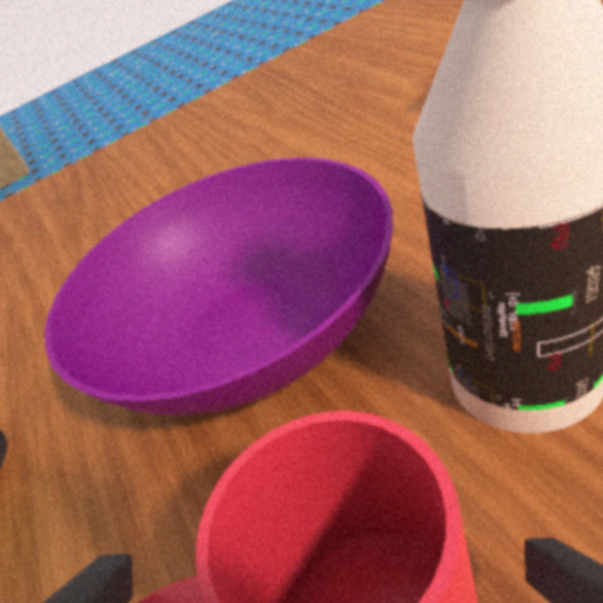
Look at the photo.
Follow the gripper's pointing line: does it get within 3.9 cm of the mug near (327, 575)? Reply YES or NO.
YES
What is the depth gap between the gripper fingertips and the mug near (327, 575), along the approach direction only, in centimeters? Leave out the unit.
4.7
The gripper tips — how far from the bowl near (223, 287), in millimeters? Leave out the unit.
222
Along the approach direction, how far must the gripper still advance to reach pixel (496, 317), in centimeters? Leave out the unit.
2.2
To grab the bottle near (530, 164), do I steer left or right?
right
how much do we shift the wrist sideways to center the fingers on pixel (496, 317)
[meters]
right by 0.055
